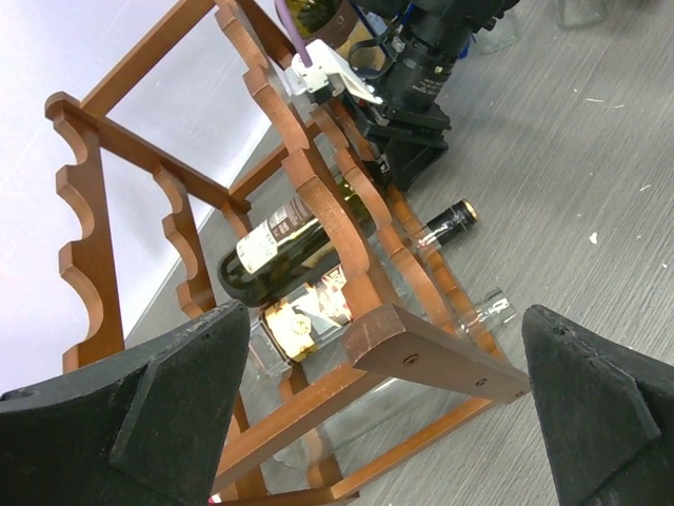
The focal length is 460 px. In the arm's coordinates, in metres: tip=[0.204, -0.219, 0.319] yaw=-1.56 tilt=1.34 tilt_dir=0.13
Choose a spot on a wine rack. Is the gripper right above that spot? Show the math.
Wine rack: at (387, 337)
Where the gripper would land: (550, 406)
Error right in the picture ≈ -0.019 m
Error up in the picture ≈ 0.002 m
Picture right, in the arm's axes = (cos(yaw), sin(yaw)) = (cos(-1.56), sin(-1.56)) = (0.011, -1.000)
Picture up, in the arm's axes = (-sin(yaw), cos(yaw)) = (1.000, 0.011)
Move = error right × picture right + error up × picture up = -0.019 × (0.011, -1.000) + 0.002 × (1.000, 0.011) = (0.002, 0.019) m
New position = tip + move = (0.204, -0.219) + (0.002, 0.019) = (0.206, -0.200) m
Distance to move = √(0.002² + 0.019²) = 0.019 m
Lined up (within 0.02 m)? 0.019 < 0.02, so yes
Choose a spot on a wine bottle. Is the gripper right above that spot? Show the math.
Wine bottle: at (300, 324)
Where the gripper would land: (550, 406)
Error right in the picture ≈ -0.214 m
Error up in the picture ≈ 0.083 m
Picture right, in the arm's axes = (cos(yaw), sin(yaw)) = (cos(-1.56), sin(-1.56)) = (0.011, -1.000)
Picture up, in the arm's axes = (-sin(yaw), cos(yaw)) = (1.000, 0.011)
Move = error right × picture right + error up × picture up = -0.214 × (0.011, -1.000) + 0.083 × (1.000, 0.011) = (0.081, 0.215) m
New position = tip + move = (0.204, -0.219) + (0.081, 0.215) = (0.285, -0.004) m
Distance to move = √(0.081² + 0.215²) = 0.230 m
Lined up (within 0.02 m)? 0.230 ≥ 0.02, so no
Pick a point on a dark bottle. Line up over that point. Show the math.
Dark bottle: at (284, 255)
Where the gripper would land: (550, 406)
Error right in the picture ≈ -0.243 m
Error up in the picture ≈ 0.165 m
Picture right, in the arm's axes = (cos(yaw), sin(yaw)) = (cos(-1.56), sin(-1.56)) = (0.011, -1.000)
Picture up, in the arm's axes = (-sin(yaw), cos(yaw)) = (1.000, 0.011)
Move = error right × picture right + error up × picture up = -0.243 × (0.011, -1.000) + 0.165 × (1.000, 0.011) = (0.162, 0.245) m
New position = tip + move = (0.204, -0.219) + (0.162, 0.245) = (0.366, 0.026) m
Distance to move = √(0.162² + 0.245²) = 0.294 m
Lined up already (within 0.02 m)? 0.294 ≥ 0.02, so no
